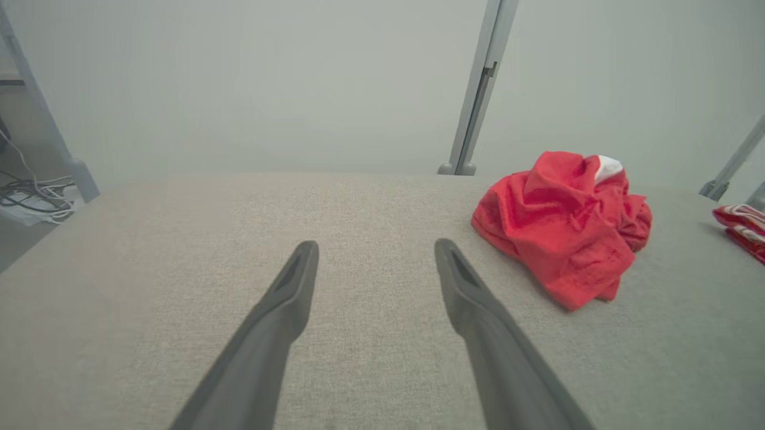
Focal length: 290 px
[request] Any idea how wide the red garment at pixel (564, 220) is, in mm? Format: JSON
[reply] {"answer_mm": 124}
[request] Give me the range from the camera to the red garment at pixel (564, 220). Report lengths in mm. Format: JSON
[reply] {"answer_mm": 256}
